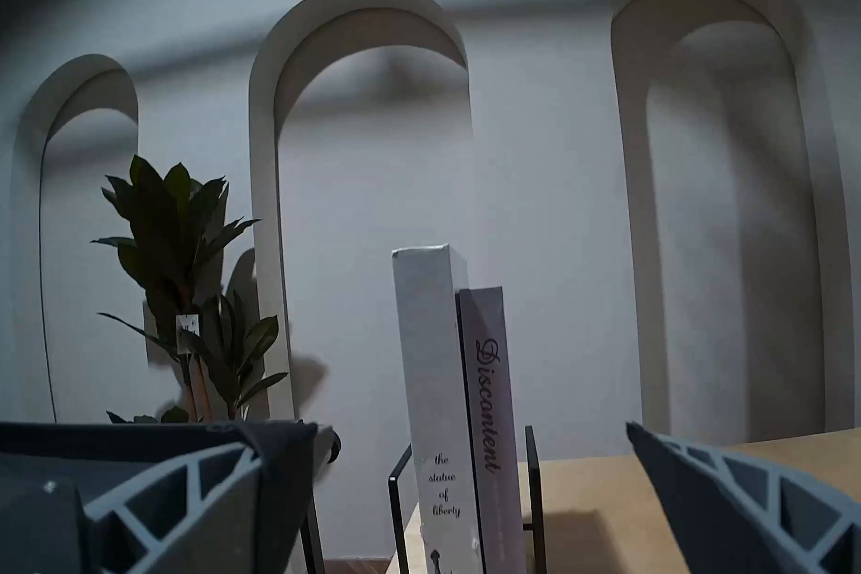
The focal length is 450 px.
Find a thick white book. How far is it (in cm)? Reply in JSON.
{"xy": [428, 273], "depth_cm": 30.7}
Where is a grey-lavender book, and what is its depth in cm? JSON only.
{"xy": [481, 305], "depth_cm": 31.9}
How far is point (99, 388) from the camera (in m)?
1.776
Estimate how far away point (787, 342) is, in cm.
163.4
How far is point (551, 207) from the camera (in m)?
1.494
